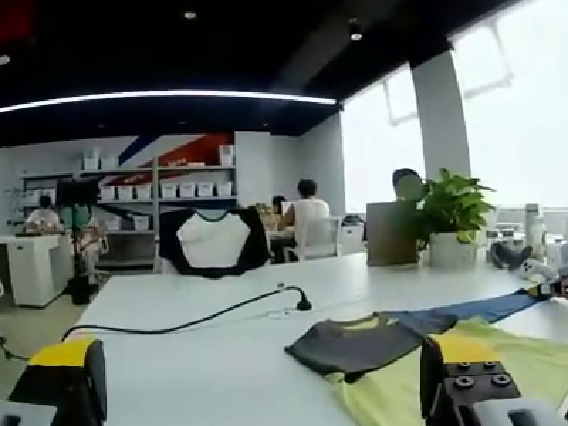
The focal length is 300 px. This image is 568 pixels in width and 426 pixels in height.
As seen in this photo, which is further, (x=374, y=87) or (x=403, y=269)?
(x=374, y=87)

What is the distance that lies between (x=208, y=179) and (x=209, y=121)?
3.643 feet

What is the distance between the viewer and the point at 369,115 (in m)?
3.997

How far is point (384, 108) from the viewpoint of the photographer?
12.114 ft

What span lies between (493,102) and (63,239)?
16.943ft

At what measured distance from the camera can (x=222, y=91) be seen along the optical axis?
3.785 metres

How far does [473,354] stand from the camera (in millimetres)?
83

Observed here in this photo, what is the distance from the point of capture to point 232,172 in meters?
5.363

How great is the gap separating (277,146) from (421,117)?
3224 mm

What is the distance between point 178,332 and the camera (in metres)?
0.543

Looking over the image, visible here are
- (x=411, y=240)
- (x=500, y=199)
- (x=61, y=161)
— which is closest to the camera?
(x=411, y=240)

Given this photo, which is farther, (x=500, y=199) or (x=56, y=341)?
(x=500, y=199)

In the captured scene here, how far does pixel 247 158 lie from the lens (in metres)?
5.510

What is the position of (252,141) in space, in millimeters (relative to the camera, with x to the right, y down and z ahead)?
(-604, -1372, 5581)

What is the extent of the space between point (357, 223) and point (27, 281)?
394.1 cm

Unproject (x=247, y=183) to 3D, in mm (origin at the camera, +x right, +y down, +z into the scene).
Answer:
(-661, -534, 5428)

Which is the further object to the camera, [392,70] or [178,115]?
[178,115]

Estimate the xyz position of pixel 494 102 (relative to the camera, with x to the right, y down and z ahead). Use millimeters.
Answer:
(1966, -997, 2115)

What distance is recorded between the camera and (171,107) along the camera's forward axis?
4522mm

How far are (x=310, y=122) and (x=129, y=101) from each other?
130.91 inches

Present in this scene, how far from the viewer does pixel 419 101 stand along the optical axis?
117.56 inches

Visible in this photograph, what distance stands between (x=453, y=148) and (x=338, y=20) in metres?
1.707

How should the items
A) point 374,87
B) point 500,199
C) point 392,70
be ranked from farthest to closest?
point 374,87 → point 392,70 → point 500,199
